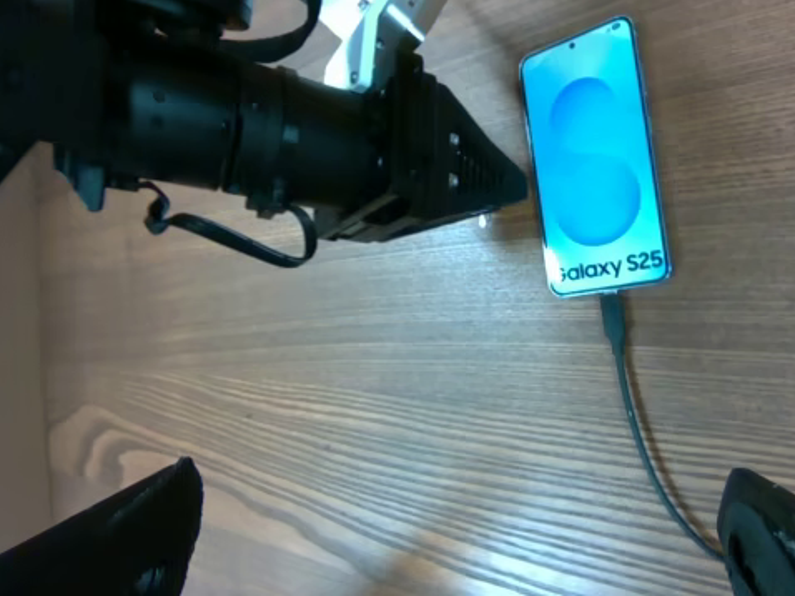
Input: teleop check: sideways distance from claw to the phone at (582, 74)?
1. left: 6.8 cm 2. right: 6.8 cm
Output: 2. right: 6.8 cm
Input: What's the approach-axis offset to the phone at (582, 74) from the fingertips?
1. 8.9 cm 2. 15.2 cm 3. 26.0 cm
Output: 3. 26.0 cm
